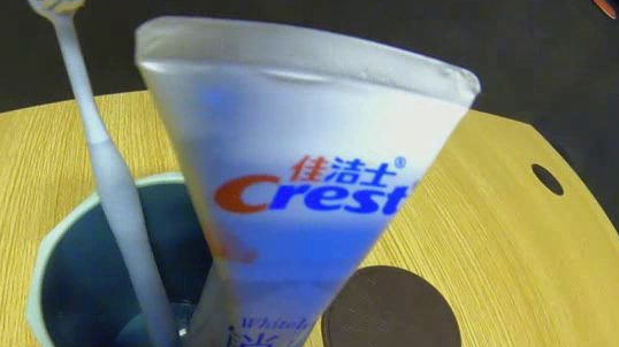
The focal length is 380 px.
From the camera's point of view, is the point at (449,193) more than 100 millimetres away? yes
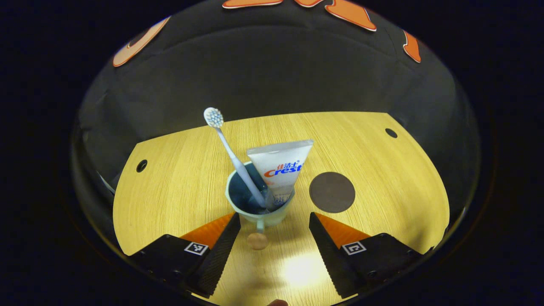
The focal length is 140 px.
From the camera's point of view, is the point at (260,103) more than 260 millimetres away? yes
